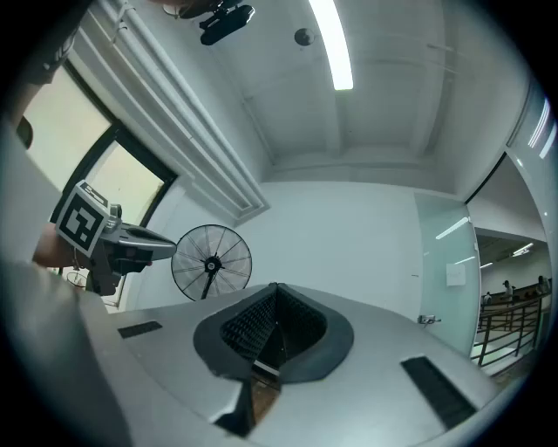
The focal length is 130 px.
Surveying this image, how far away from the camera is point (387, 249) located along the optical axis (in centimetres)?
110.7

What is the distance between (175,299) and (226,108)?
2580mm

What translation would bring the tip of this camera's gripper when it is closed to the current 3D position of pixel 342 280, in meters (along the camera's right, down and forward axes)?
(0.635, 0.521, 1.049)

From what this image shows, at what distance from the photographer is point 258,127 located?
6.562 feet

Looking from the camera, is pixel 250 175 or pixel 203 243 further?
pixel 250 175

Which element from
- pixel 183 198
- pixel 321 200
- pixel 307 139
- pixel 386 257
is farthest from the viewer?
pixel 307 139

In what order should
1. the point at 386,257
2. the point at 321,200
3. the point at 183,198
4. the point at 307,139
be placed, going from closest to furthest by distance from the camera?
1. the point at 386,257
2. the point at 183,198
3. the point at 321,200
4. the point at 307,139

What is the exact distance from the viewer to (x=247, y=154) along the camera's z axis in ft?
6.483

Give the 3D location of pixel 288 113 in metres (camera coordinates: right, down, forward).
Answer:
(0.159, -1.717, 1.744)

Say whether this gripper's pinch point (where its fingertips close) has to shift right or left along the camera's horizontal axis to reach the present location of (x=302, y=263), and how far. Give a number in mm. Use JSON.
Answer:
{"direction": "right", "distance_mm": 269}

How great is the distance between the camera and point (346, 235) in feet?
4.412

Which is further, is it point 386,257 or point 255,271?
point 255,271

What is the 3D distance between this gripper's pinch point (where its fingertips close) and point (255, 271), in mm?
1561

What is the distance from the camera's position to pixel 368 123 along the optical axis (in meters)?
1.534

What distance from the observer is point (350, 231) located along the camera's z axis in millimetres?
1349

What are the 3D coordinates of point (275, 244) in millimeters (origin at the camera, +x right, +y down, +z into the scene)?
(-28, 283, 1617)

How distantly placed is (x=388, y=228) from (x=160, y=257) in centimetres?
173.6

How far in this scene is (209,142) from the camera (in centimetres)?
110.1

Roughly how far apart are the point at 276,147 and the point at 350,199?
1.753 meters

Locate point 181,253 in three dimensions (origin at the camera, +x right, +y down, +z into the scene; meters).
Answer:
(-0.885, 0.289, 1.036)

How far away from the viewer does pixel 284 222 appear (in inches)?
67.97

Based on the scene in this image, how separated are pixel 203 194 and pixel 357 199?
194.2 centimetres

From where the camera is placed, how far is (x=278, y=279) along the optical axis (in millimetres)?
1394

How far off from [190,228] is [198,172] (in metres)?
0.680

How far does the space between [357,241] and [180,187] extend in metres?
2.050

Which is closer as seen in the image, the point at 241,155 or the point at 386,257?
the point at 386,257

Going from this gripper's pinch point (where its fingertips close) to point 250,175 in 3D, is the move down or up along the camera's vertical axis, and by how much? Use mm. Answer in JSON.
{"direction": "up", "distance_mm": 582}
